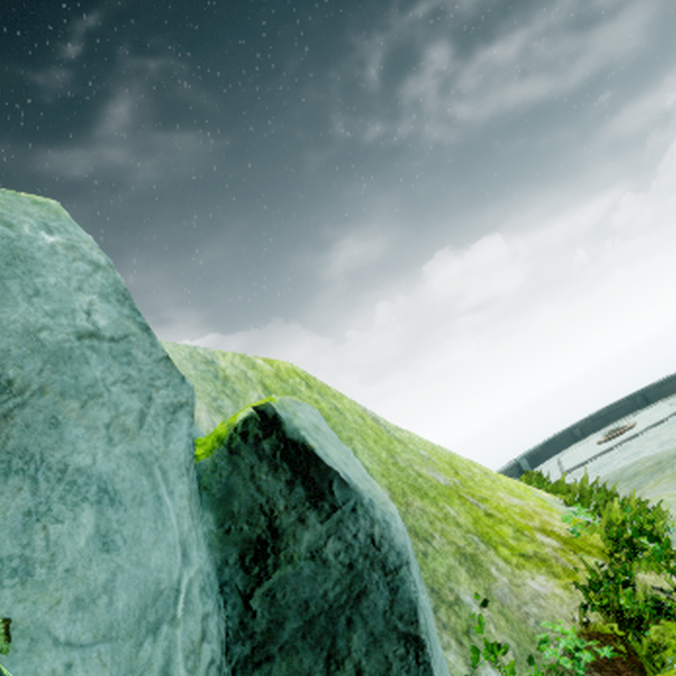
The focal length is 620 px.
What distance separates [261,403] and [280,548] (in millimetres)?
915

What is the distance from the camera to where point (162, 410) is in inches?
151

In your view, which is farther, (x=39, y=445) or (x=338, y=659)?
(x=338, y=659)

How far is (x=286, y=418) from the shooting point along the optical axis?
416 cm

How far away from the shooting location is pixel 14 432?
313 centimetres

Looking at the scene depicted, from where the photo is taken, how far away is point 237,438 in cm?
410

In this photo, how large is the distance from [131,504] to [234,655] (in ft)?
3.17

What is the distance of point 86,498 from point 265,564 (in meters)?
1.07

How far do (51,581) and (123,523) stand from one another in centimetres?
42

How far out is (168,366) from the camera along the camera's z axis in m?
4.03

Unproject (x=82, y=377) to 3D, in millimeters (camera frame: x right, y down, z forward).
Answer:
(-1249, 177, 3481)

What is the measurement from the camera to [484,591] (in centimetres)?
531

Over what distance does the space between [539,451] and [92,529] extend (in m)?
30.9

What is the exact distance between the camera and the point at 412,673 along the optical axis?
143 inches

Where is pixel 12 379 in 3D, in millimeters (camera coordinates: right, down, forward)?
(-1456, 167, 3230)

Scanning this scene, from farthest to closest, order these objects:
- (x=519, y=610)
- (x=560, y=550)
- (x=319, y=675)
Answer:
(x=560, y=550), (x=519, y=610), (x=319, y=675)

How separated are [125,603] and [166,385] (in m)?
1.23

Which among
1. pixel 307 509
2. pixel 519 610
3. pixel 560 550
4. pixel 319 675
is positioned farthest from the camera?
pixel 560 550

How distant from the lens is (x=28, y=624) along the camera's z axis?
9.09 ft

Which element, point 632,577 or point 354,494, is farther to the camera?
point 632,577

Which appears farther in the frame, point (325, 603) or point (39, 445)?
point (325, 603)

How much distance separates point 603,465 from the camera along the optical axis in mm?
21517

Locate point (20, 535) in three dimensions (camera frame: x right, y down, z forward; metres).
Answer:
(-1.26, 0.79, 2.95)
